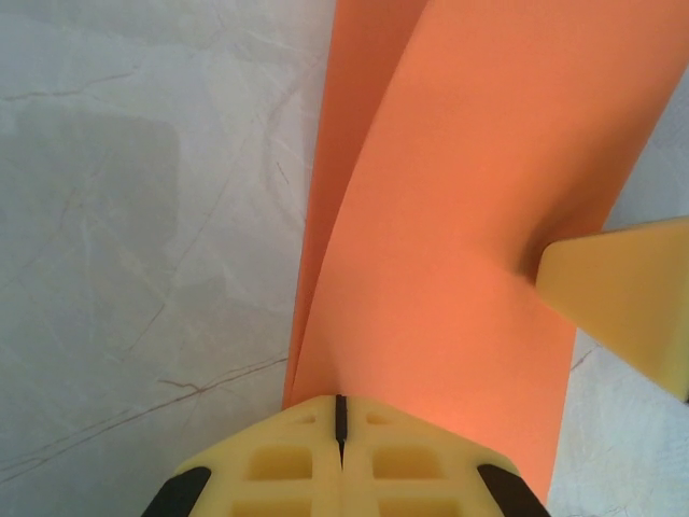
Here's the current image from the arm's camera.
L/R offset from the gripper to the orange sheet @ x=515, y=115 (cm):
4.4 right
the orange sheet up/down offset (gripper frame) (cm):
5.9 up
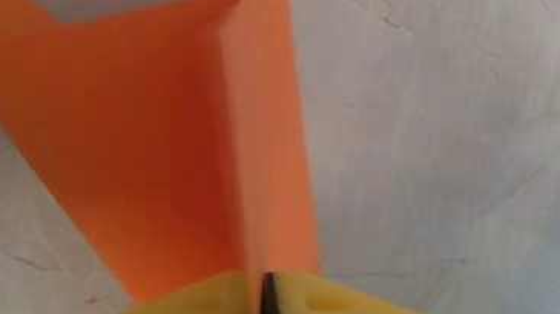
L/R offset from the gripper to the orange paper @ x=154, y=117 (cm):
2.3 left
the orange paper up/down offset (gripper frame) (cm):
0.8 up
